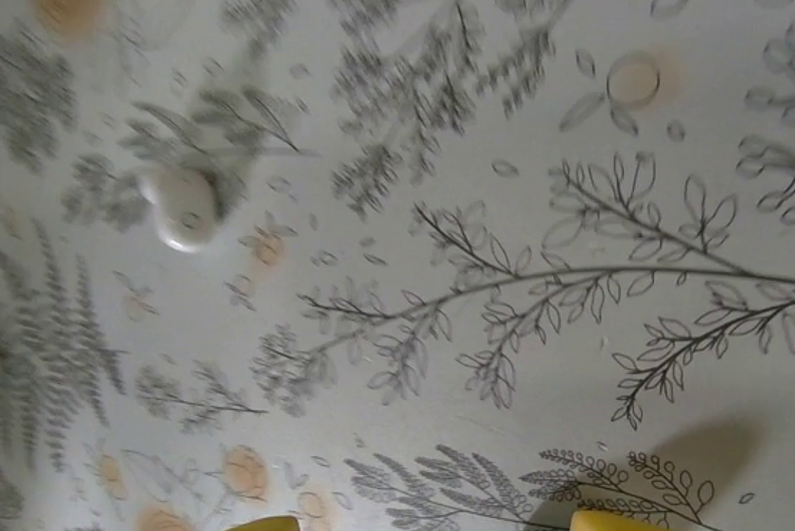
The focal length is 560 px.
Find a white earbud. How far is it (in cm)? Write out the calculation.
Pixel: (184, 210)
Edges: (168, 167), (200, 249)
Span in pixels = √((200 - 168)² + (249 - 167)²) = 88 px
Physical span ≈ 2.3 cm
Depth = focal length × physical span / span in pixels = 560 × 2.3 / 88 = 14.6 cm
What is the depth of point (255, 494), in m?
0.169
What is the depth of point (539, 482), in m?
0.123
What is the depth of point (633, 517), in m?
0.114
